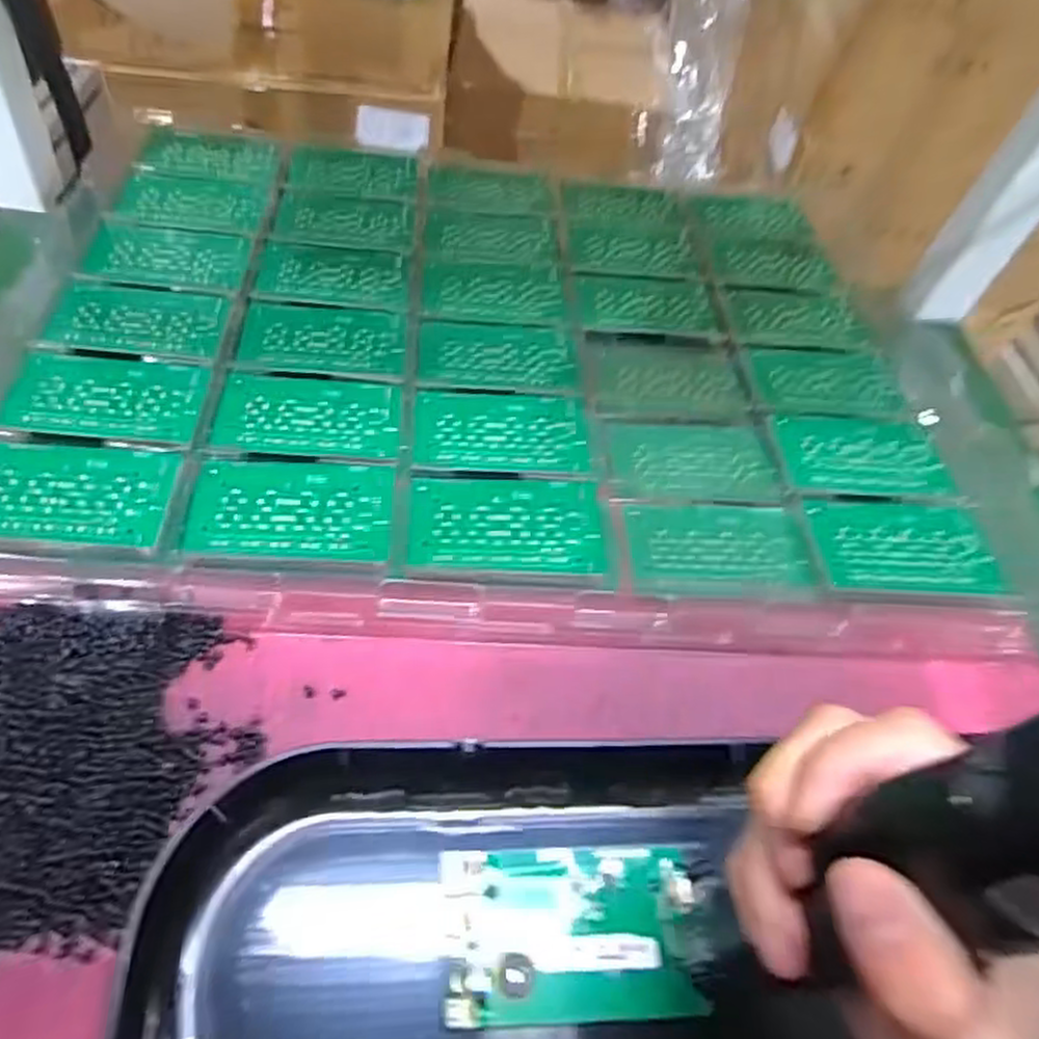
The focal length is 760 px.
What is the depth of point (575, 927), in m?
0.309
